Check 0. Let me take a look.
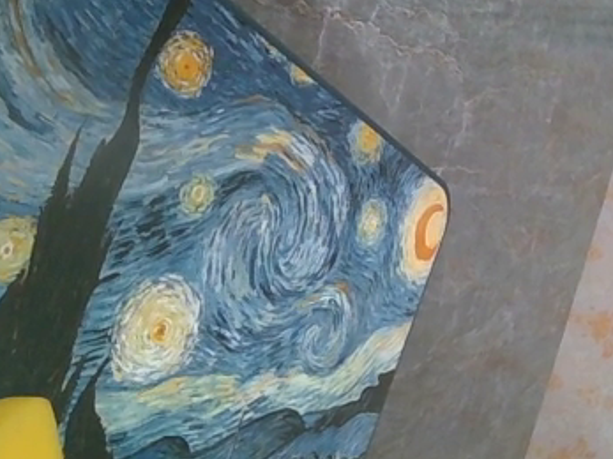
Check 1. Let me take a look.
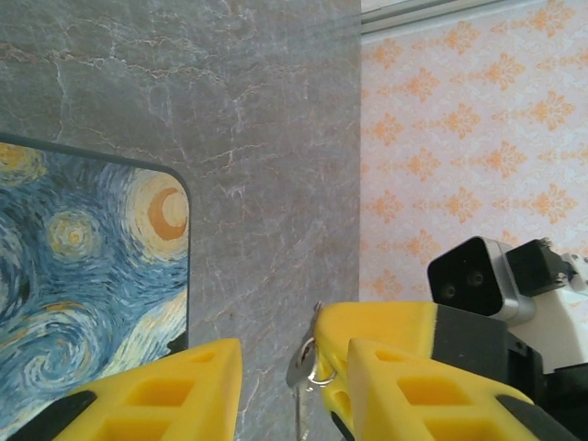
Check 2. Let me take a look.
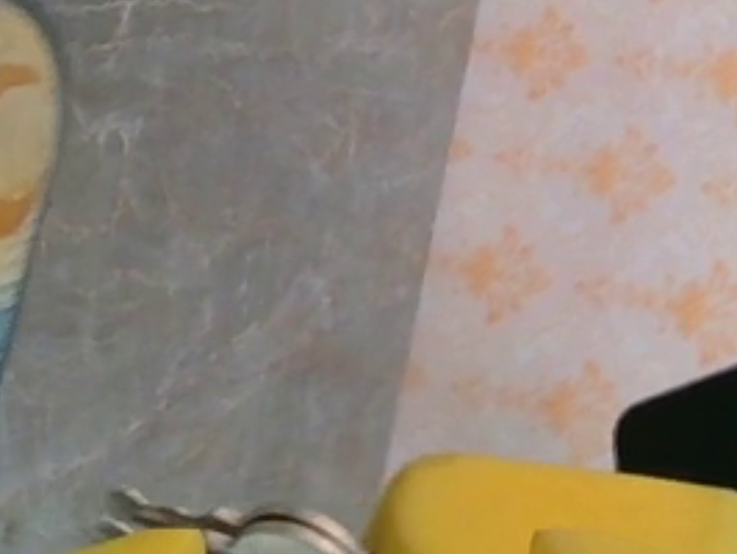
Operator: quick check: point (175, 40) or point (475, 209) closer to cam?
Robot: Point (175, 40).
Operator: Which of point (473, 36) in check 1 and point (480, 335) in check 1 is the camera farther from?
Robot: Point (473, 36) in check 1.
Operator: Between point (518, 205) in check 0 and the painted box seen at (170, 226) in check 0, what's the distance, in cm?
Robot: 40.3 centimetres.
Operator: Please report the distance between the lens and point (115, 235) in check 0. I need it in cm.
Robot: 13.2 centimetres.
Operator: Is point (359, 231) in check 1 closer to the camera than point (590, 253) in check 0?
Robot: Yep.
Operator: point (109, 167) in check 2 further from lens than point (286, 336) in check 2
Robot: Nope.
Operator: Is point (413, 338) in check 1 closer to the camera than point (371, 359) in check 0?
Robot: Yep.
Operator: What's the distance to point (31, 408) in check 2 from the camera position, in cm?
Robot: 26.9 centimetres.
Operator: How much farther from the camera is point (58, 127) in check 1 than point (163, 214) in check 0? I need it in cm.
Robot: 3.3 centimetres.
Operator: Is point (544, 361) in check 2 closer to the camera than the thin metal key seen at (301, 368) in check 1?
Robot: Nope.
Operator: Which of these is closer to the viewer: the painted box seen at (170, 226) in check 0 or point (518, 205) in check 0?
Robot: The painted box seen at (170, 226) in check 0.
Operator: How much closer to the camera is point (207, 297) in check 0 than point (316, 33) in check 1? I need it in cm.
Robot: 29.4 centimetres.
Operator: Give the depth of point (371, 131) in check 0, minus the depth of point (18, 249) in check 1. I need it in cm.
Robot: 9.8 centimetres.
